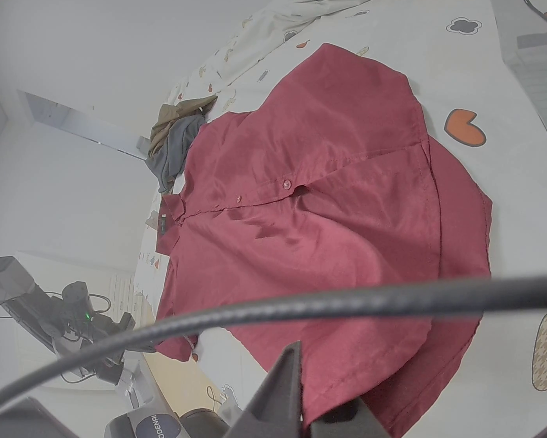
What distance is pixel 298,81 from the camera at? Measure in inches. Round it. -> 8 in
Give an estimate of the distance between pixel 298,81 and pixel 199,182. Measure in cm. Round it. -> 37 cm
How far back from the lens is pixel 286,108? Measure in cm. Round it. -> 22 cm
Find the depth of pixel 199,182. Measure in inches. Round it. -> 20 in
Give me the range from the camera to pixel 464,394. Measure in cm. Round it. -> 7 cm
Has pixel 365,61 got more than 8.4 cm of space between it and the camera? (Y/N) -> Y
